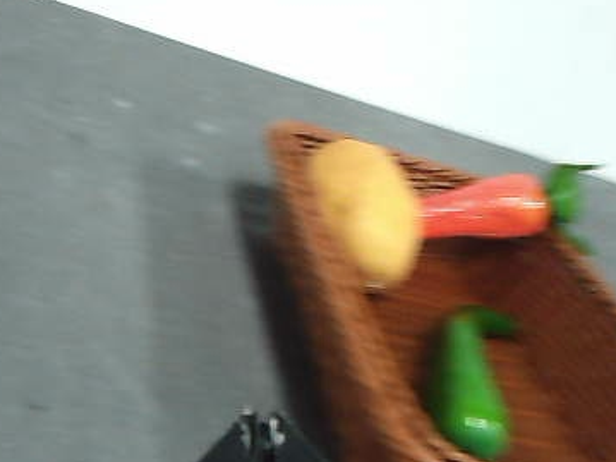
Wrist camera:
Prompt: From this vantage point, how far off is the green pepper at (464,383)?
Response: I'd estimate 342 mm.

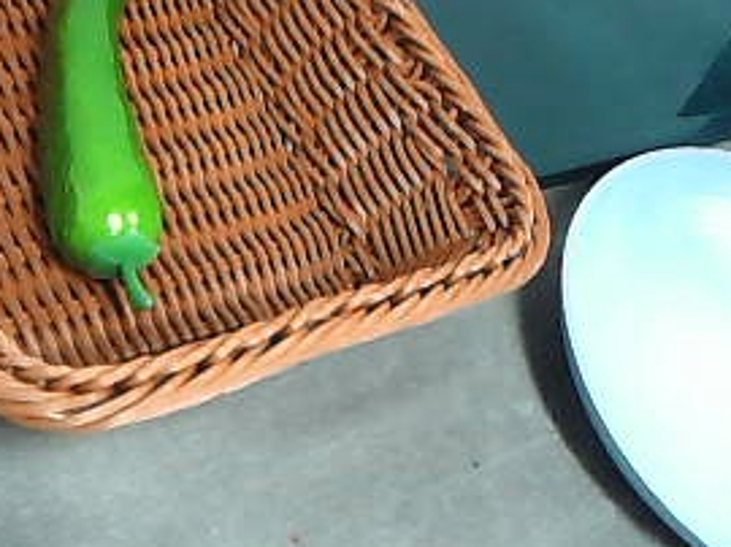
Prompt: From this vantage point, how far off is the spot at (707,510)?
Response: I'd estimate 426 mm.

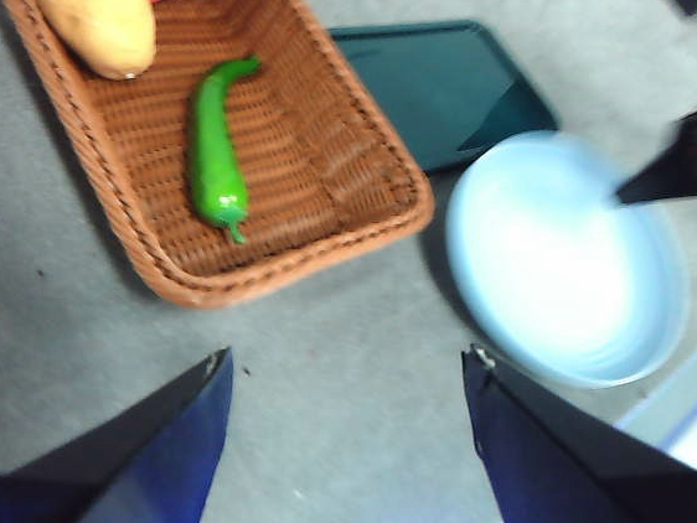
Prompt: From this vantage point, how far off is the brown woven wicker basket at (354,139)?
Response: I'd estimate 389 mm.

